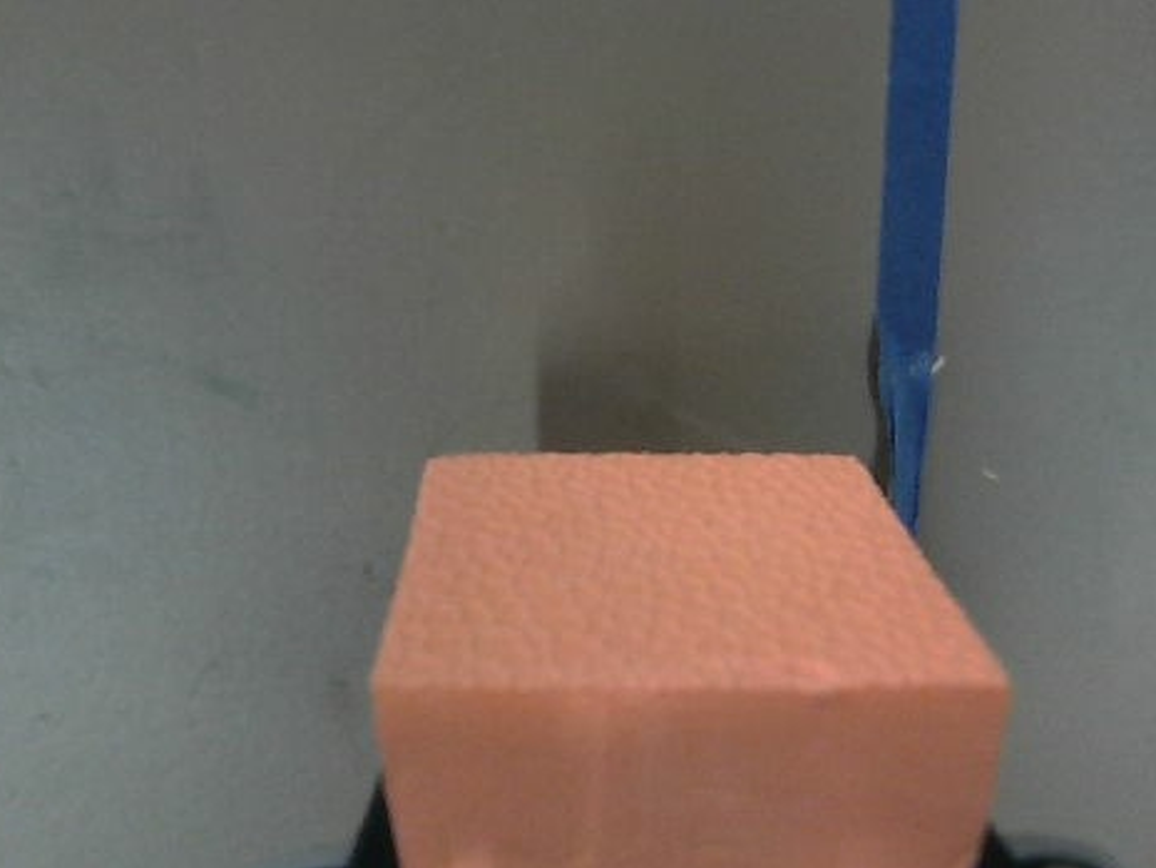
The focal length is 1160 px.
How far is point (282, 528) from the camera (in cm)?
18.6
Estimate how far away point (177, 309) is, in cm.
17.7
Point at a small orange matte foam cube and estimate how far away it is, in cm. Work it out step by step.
Location: (692, 710)
Endpoints: (376, 703), (1008, 703)
Span in pixels = 1008 - 376 = 632 px
Real span ≈ 6.3 cm
Distance from the camera = focal length * real span / span in pixels = 1160 * 6.3 / 632 = 11.6 cm
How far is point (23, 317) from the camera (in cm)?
17.6
